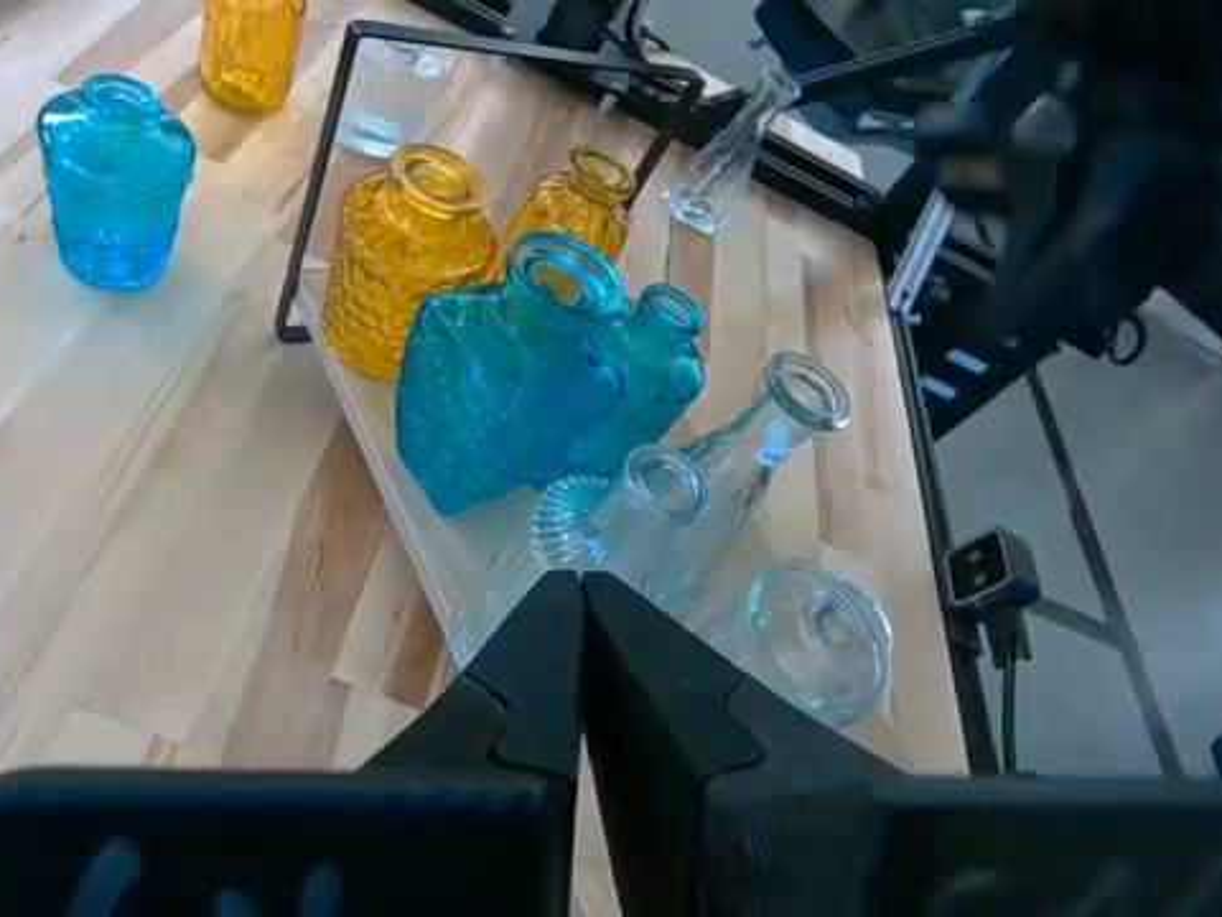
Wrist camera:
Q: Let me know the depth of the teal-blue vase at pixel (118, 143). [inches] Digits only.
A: 14.8
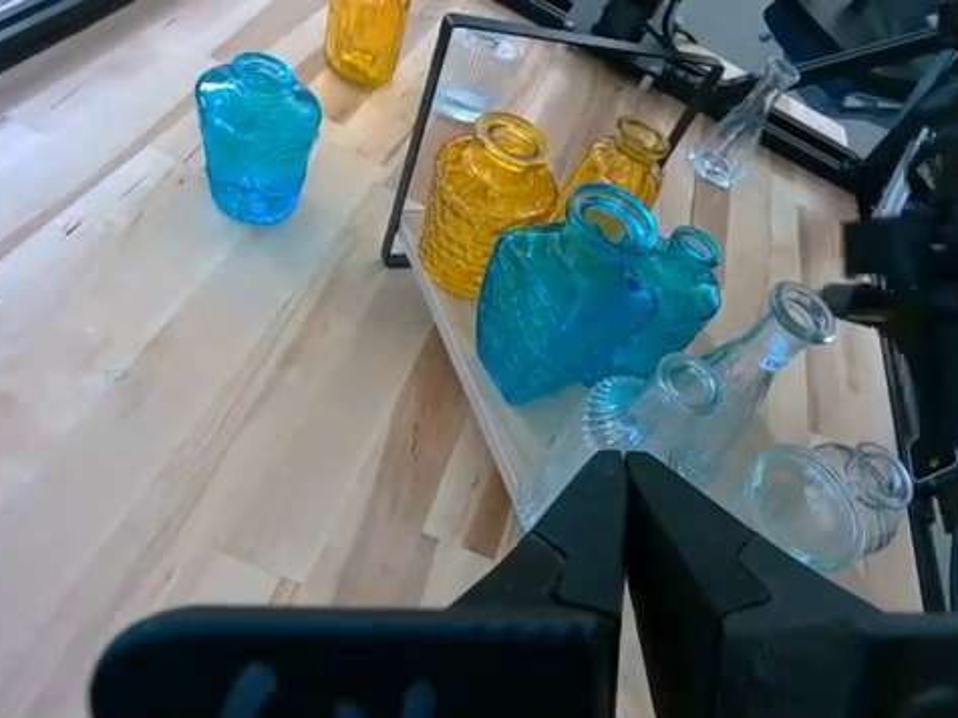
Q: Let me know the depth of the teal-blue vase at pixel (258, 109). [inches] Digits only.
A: 14.8
